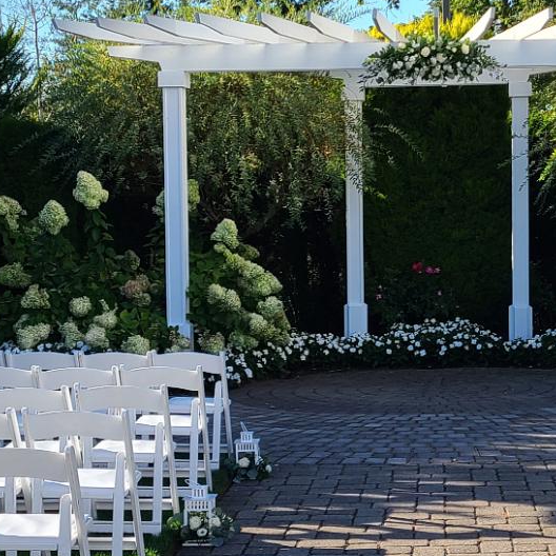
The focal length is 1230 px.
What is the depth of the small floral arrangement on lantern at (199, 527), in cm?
593.4
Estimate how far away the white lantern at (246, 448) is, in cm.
744.1
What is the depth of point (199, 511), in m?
6.07
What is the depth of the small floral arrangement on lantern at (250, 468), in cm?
740.6
